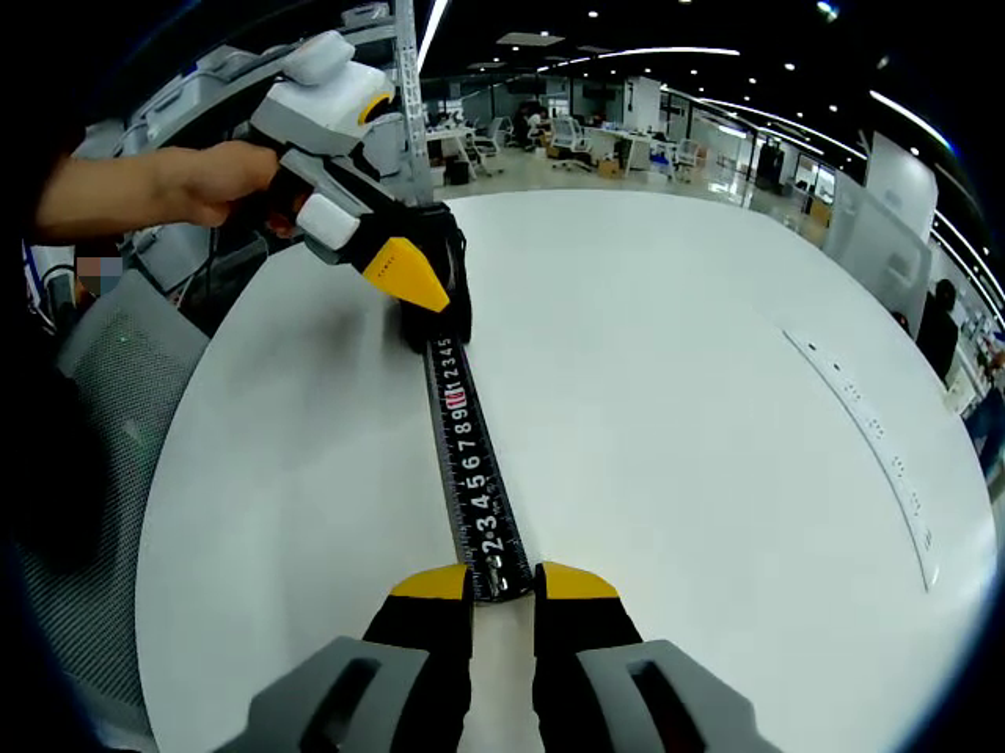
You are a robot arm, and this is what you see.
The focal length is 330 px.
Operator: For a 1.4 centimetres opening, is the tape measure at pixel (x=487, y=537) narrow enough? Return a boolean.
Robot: false
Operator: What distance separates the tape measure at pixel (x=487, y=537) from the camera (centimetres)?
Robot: 11.4 centimetres
